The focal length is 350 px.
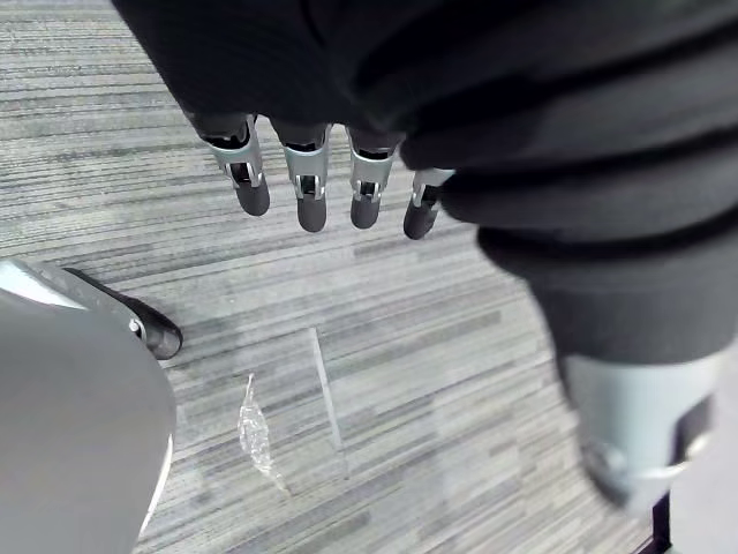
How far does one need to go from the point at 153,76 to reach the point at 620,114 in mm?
697

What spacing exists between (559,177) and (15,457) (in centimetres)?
19.9

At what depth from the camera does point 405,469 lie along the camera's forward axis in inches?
28.62

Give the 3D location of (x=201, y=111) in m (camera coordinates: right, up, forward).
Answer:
(-0.046, 0.045, 0.090)

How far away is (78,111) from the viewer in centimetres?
50.5

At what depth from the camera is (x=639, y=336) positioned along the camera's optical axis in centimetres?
6.4

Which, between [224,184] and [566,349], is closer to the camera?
[566,349]

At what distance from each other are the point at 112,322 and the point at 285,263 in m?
0.425

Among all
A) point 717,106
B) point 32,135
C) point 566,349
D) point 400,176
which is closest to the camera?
point 717,106

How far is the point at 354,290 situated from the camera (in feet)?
2.231

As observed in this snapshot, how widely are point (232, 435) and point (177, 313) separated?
0.728ft

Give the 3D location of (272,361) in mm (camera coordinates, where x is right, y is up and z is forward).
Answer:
(-187, -130, 612)

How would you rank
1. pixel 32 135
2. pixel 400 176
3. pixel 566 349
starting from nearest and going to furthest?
pixel 566 349 < pixel 32 135 < pixel 400 176

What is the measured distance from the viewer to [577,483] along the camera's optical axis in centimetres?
97.2

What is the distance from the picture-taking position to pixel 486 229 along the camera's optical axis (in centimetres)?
9.4

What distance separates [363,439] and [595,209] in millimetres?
696

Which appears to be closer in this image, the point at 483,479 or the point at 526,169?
the point at 526,169

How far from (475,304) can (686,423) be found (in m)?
0.759

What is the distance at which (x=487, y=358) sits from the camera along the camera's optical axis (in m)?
0.828

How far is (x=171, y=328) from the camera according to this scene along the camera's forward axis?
0.542m

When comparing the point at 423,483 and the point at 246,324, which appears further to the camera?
the point at 423,483

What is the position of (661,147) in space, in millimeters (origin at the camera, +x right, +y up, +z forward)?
(49, 24, 60)

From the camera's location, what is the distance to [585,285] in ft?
0.206
